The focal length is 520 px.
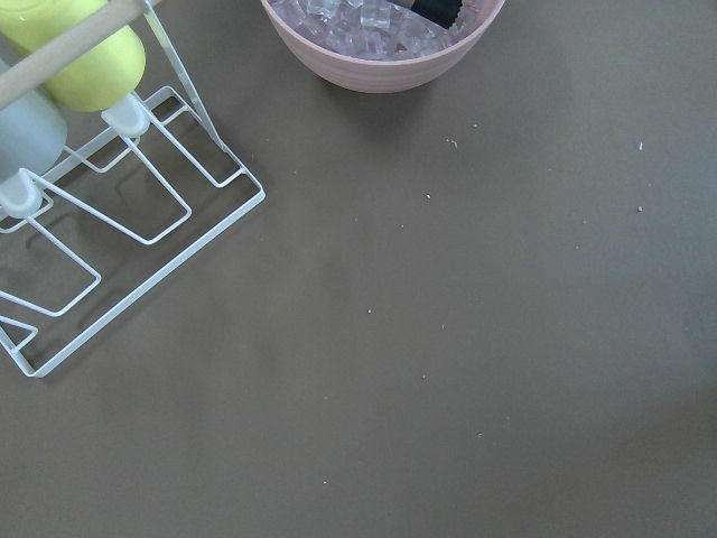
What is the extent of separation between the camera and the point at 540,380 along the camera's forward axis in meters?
0.407

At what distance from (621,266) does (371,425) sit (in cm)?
24.3

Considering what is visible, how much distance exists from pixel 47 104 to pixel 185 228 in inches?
5.13

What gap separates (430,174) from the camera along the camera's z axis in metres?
0.447

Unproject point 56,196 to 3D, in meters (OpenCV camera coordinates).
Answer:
(-0.252, -0.063, 0.434)

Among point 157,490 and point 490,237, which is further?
point 490,237

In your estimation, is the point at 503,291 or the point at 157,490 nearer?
the point at 157,490

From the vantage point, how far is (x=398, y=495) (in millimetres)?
384

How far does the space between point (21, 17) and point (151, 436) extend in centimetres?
28.7

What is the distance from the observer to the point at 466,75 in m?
0.470

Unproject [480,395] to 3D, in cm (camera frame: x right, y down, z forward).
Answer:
(9.4, 9.5, 40.3)

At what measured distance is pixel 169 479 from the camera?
1.258 feet

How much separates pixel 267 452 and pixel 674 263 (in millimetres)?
363

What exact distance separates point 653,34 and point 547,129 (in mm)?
149

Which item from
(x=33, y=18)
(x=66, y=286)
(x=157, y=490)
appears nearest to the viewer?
(x=33, y=18)

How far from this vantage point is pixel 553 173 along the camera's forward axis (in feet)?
1.474

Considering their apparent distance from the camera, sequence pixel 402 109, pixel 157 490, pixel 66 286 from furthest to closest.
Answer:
pixel 402 109
pixel 66 286
pixel 157 490

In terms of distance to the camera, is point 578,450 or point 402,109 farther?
point 402,109

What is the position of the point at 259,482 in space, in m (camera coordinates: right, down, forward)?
(-0.074, 0.155, 0.385)

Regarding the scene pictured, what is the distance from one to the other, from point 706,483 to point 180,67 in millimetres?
482

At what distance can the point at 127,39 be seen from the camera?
0.350 meters

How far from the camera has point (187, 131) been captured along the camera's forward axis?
45.0cm

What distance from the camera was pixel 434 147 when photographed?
45.2 cm
